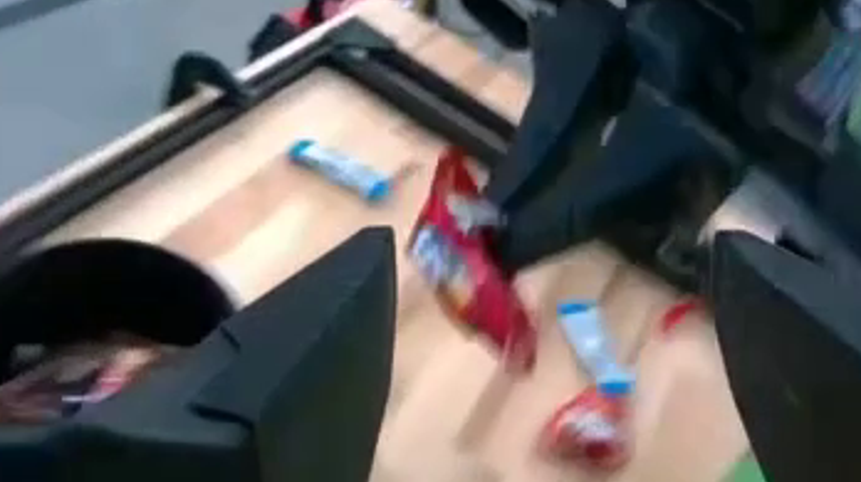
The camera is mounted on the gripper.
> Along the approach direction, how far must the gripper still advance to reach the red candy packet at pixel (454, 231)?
105 millimeters
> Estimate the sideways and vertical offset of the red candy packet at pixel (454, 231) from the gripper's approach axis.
Left: 19 millimeters; down: 50 millimeters
